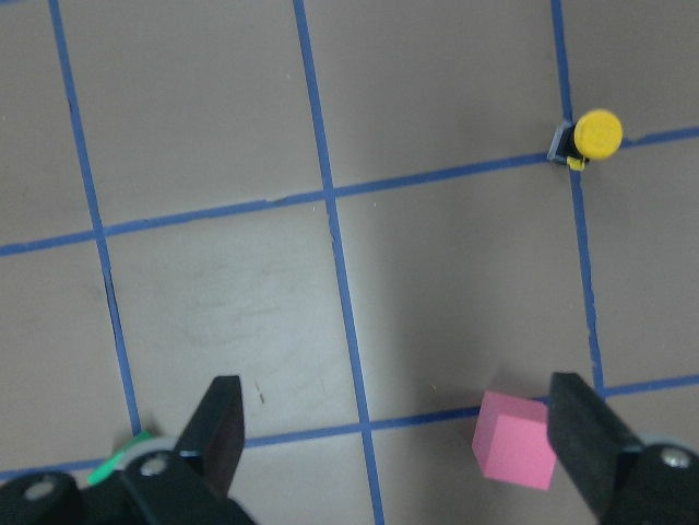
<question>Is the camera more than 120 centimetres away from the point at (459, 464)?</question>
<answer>No</answer>
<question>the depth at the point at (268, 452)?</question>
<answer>53.1 centimetres</answer>
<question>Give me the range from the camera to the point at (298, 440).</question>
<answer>52.8 centimetres</answer>
